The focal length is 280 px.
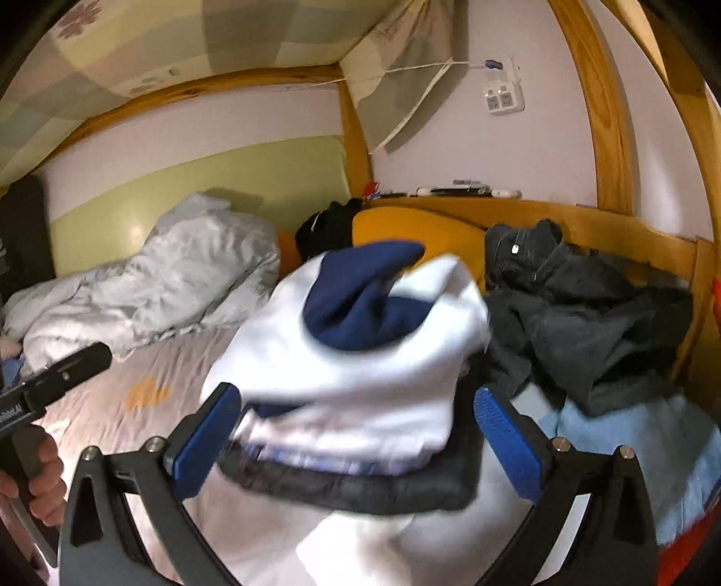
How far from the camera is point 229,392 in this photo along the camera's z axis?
9.9 cm

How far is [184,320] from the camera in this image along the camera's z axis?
63.4 centimetres

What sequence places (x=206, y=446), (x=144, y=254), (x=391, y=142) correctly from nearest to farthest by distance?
(x=206, y=446) < (x=144, y=254) < (x=391, y=142)

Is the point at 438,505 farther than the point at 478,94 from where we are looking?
No

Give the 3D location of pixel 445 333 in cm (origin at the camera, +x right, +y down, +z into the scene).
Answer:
(5.0, 1.7, 15.1)

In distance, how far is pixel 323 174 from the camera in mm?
1075

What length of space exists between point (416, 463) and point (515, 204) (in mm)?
514

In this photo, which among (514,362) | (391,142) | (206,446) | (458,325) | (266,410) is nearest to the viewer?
(206,446)

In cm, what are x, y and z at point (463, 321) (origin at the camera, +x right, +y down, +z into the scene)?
(6.1, 1.0, 15.1)

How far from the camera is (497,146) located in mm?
522

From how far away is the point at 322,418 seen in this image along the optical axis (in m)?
0.190

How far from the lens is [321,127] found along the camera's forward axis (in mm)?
1002

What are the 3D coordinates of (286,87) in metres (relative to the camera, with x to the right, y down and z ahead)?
(-0.303, -0.917, 0.878)

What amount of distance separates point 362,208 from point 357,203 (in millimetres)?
67

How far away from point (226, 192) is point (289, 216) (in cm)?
28.2

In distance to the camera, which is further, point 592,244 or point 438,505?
point 592,244

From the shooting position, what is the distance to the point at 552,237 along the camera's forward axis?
14.05 inches

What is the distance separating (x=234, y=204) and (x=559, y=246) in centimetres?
105.3

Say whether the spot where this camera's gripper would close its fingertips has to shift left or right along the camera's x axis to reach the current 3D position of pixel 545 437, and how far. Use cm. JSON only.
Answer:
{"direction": "right", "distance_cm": 6.0}

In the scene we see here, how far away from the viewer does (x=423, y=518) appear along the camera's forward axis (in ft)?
0.618

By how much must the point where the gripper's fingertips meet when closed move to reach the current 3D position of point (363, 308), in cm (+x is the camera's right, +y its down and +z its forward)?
(0.2, -3.4, 3.0)

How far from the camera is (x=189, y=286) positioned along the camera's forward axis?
2.019 feet

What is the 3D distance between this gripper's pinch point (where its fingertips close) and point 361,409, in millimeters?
64

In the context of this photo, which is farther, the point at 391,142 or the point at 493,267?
the point at 391,142

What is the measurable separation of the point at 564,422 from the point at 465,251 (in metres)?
0.361

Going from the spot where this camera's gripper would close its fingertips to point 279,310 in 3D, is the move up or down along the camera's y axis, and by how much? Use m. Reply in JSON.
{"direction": "up", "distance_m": 0.030}

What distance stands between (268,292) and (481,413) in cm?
64.6
